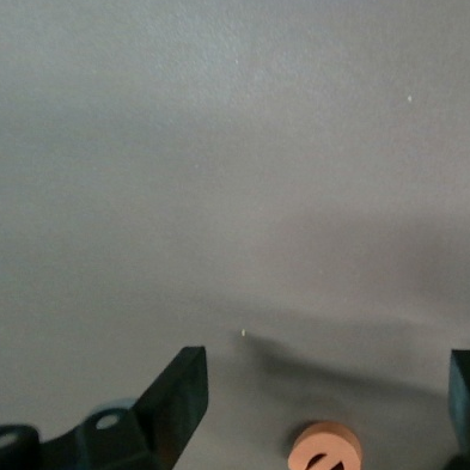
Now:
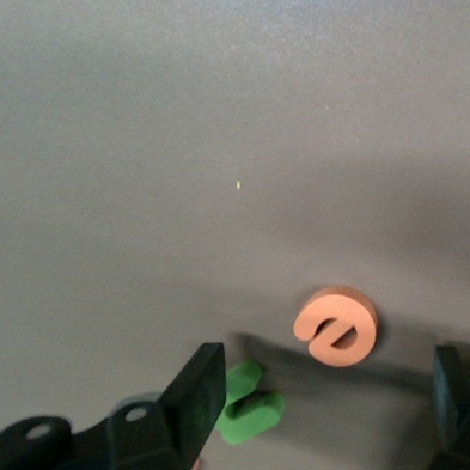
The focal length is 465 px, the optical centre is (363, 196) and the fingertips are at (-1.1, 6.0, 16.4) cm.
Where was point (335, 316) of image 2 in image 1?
[325, 452]
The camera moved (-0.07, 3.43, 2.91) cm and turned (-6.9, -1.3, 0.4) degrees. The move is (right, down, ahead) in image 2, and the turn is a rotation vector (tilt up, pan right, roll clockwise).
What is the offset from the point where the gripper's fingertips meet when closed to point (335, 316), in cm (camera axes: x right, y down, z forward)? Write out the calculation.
Same point in image 1: (325, 452)
Lens distortion: small
Corrected for the turn = (325, 452) rotated by (6.9, 1.3, -0.4) degrees = (339, 383)
Shift in y = 383 - 316 = 67 px
Pixels from centre = 383 - 196 = 187 px
Depth = (focal length * move down - pixels from centre * move ahead) / shift = (465 * 3.43 - 187 * 2.91) / 67 = (1594.95 - 544.17) / 67 = 1050.78 / 67 = 15.7 cm
Right of the camera = (x - centre x) * depth / focal length = (335 - 363) * 15.7 / 465 = -0.9 cm
Down from the camera = (y - centre y) * depth / focal length = (316 - 196) * 15.7 / 465 = 4.1 cm
Offset = (right, down, depth) - fingertips = (-0.9, 4.1, 15.7) - (-1.1, 6.0, 16.4) = (0.2, -1.9, -0.7) cm
Is that point where the fingertips would close? no
